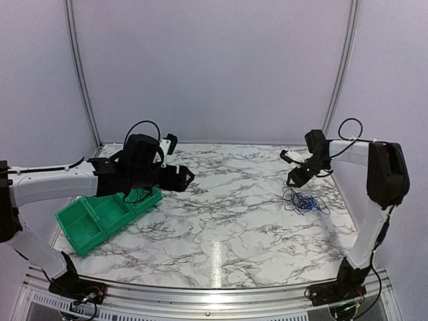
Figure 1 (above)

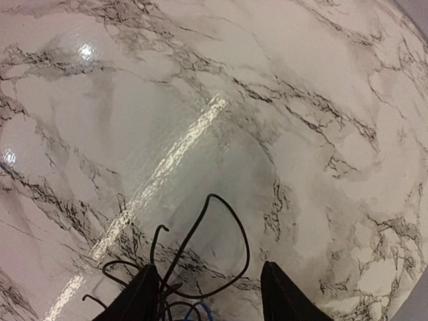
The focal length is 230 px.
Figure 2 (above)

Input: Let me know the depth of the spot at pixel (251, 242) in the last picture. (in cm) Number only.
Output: 15
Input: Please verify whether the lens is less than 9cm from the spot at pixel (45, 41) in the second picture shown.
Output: no
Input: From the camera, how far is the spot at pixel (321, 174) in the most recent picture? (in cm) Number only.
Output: 15
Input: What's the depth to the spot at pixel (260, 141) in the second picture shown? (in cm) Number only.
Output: 15
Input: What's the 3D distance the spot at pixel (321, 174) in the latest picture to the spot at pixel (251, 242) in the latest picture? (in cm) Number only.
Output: 7
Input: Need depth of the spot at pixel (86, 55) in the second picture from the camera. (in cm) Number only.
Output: 14
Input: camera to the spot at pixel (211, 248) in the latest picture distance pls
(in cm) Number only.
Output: 15
